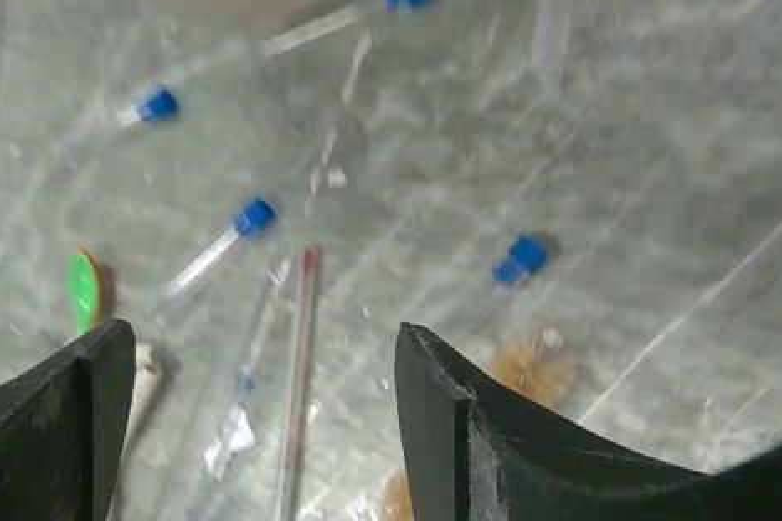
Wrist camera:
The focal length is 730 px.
Q1. Suppose the gripper grabbed at its current spot and missed the blue clip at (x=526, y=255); from the camera's view, was the blue clip to the right or left of the miss?
a: right
b: left
A1. a

Q2. Which side edge of the frame is the blue clip farthest from: left or right?
a: right
b: left
A2. b

